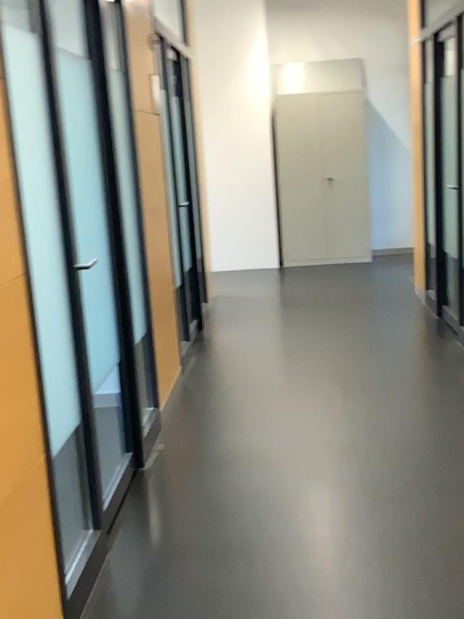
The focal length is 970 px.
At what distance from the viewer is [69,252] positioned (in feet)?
11.2

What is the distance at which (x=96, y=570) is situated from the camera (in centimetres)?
323

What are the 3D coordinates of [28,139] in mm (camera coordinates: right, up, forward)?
(-583, 487, 2815)

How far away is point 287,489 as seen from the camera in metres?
3.92

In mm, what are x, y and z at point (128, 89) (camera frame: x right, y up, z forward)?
(-478, 1016, 4540)

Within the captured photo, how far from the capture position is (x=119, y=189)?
167 inches

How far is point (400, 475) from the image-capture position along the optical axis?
399 cm

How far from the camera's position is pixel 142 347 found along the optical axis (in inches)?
175

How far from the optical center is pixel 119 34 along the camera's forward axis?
14.5ft

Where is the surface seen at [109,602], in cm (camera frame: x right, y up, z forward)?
(-38, -92, 302)

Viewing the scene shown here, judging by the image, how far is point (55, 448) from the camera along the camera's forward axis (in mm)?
2791

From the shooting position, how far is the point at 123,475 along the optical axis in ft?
13.4
